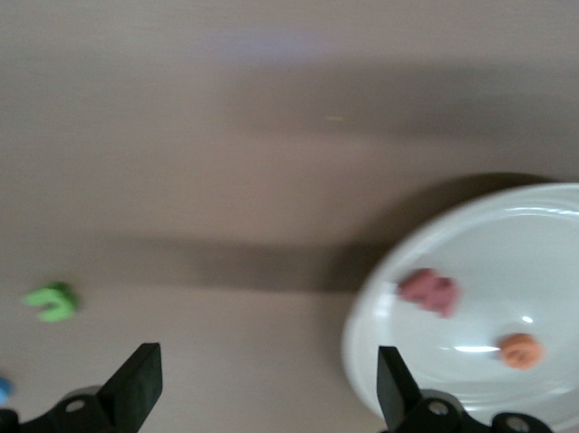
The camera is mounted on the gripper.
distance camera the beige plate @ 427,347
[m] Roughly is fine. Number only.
0.24
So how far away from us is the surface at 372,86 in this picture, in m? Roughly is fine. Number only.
0.18
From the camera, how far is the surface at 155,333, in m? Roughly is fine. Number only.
0.25
